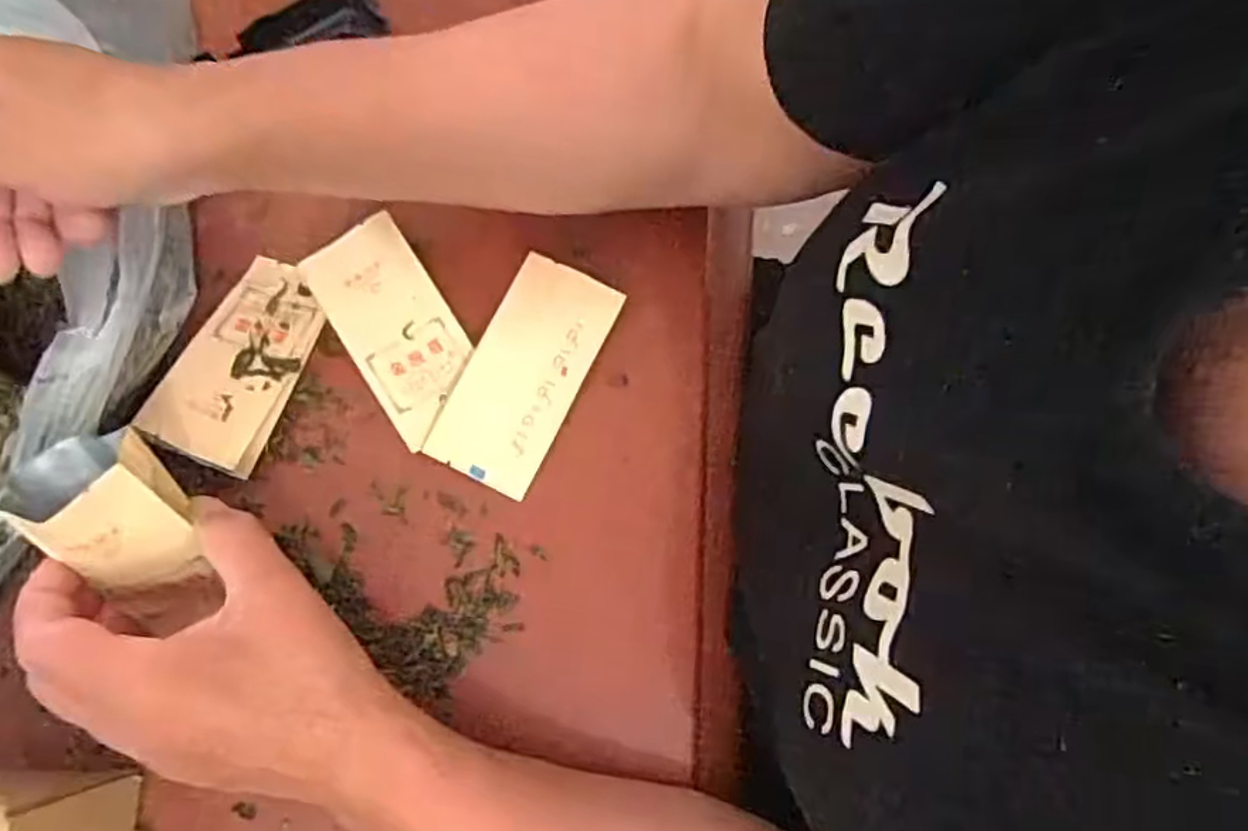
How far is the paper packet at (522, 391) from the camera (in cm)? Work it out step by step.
Edges: (579, 271), (470, 479)
Real span ≈ 11.1 cm
Apparent span = √((579 - 470)² + (479 - 271)²) = 235 px
Focal length ≈ 820 px
Distance = focal length × real span / apparent span = 820 × 11.1 / 235 = 38.7 cm
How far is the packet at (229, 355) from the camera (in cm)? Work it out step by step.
Edges: (298, 267), (186, 457)
Real span ≈ 10.5 cm
Apparent span = √((298 - 186)² + (457 - 267)²) = 221 px
Distance = focal length × real span / apparent span = 820 × 10.5 / 221 = 39.0 cm
